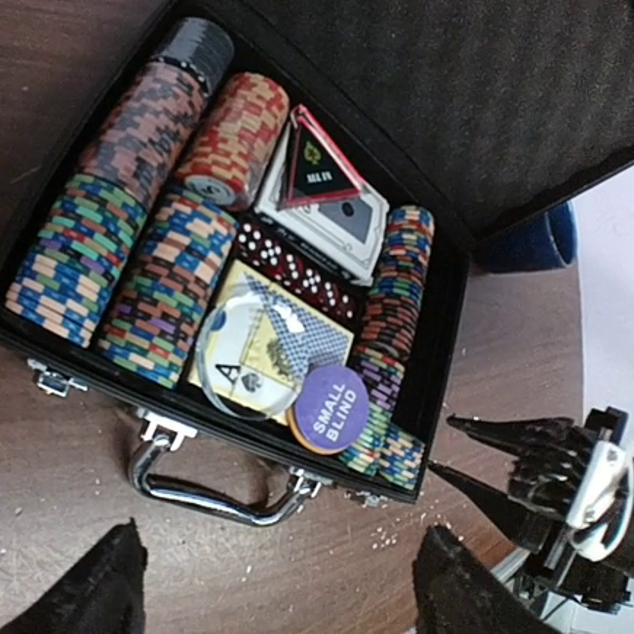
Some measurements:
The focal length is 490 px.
Toward the silver latch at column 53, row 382, the dark blue cup must move in the image in this vertical direction: down.
Compared with the dark blue cup, the jaws are further to the left in the image.
Given the location of the silver latch at column 53, row 382, the move that brings the briefcase at column 487, row 73 there in camera terms is 22.3 centimetres to the left, 17.6 centimetres down and 8.7 centimetres back.
In distance from the camera, the silver latch compared with the dark blue cup is closer.
